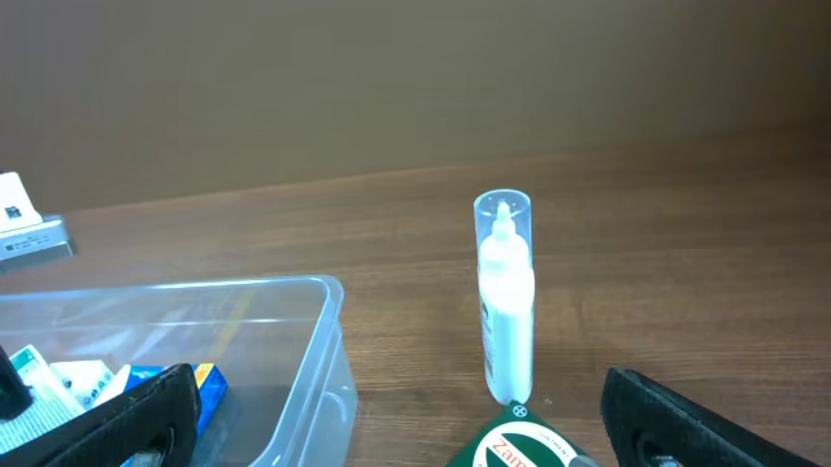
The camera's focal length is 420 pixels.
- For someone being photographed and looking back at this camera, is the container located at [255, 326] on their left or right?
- Right.
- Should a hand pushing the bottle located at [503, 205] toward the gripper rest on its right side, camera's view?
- Yes.
